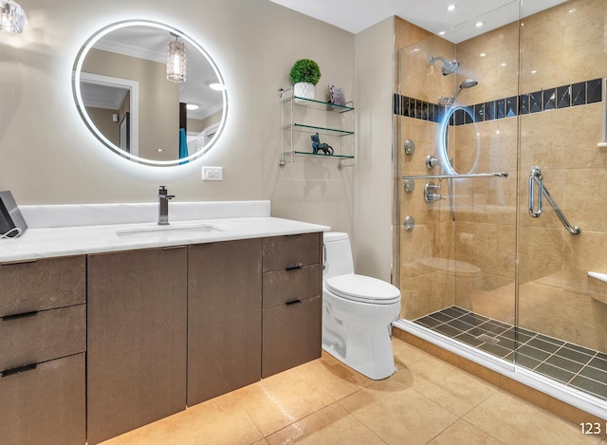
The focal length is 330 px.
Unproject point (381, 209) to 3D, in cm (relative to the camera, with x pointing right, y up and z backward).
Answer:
(60, 10, -252)

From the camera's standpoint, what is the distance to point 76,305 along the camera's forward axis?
113 centimetres

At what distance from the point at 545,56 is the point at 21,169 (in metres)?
3.06

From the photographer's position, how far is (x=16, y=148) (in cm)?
151

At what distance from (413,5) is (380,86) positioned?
547mm

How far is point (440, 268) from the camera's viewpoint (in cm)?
257

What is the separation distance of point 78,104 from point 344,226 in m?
1.90

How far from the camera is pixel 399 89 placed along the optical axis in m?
2.44

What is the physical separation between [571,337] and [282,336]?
76.6 inches

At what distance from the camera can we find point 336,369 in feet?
6.37

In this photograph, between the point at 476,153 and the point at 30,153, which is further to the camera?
the point at 476,153

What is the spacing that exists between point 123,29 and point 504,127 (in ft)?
7.85

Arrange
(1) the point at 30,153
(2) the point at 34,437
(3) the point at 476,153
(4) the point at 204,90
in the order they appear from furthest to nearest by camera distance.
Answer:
1. (3) the point at 476,153
2. (4) the point at 204,90
3. (1) the point at 30,153
4. (2) the point at 34,437

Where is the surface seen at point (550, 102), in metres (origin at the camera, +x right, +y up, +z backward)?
(1.63, 0.79, -2.16)

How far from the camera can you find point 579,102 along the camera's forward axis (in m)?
2.08

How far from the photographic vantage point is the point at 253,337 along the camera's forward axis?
1543mm

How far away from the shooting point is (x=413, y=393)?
68.0 inches

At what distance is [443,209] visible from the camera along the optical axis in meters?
2.53

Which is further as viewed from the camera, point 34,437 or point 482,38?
point 482,38

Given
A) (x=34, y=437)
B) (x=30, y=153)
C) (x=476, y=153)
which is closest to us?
(x=34, y=437)

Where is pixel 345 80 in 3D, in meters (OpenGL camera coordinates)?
(0.34, 1.14, -2.62)

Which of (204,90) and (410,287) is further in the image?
(410,287)

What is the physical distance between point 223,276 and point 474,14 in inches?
98.9
